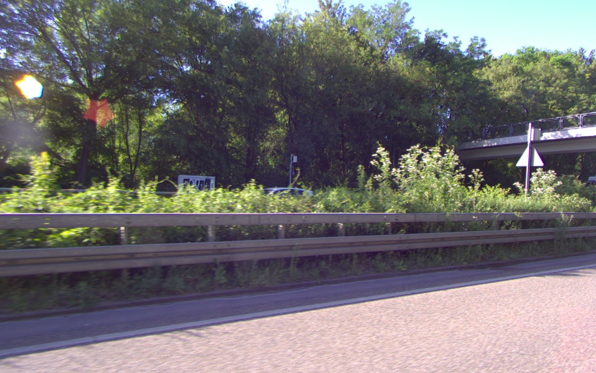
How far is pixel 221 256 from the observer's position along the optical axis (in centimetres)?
602

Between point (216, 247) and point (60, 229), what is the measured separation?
2.24 metres

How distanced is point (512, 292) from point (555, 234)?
21.6 ft

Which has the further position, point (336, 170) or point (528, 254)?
point (336, 170)

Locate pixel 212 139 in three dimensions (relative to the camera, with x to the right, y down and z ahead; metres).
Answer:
(-5.35, -2.85, 24.43)

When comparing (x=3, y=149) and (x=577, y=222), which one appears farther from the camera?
(x=3, y=149)

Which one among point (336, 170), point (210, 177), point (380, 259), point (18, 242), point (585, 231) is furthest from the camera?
point (336, 170)

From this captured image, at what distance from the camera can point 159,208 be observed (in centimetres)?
682

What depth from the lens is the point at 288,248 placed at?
6.72 m

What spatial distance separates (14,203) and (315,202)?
5374 mm

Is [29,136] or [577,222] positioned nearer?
[577,222]

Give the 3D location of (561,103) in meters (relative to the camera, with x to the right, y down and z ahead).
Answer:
(26.33, -7.96, 40.52)

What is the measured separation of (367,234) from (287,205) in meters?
1.65

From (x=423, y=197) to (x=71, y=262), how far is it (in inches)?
329

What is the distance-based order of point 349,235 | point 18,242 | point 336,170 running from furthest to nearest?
1. point 336,170
2. point 349,235
3. point 18,242

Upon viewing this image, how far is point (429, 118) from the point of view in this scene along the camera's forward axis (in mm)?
31574

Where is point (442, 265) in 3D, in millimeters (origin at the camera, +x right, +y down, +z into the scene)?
(3099, 1633, 8525)

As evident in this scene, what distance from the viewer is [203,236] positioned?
6738 mm

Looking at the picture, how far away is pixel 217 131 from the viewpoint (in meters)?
24.4

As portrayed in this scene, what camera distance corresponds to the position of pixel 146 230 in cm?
604

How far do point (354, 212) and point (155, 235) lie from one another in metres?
3.75

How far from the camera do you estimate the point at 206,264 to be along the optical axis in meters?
6.24

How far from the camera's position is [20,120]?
22.1 meters
